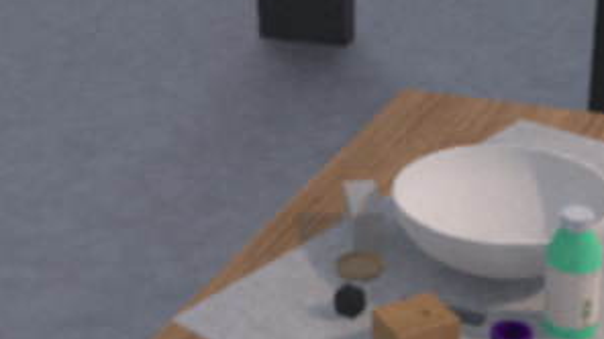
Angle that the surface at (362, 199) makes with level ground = 1°
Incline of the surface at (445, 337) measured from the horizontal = 90°
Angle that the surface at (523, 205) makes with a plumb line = 53°
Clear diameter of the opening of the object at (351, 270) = 5 centimetres
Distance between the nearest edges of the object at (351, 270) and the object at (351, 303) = 3 centimetres
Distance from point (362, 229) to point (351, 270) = 5 centimetres
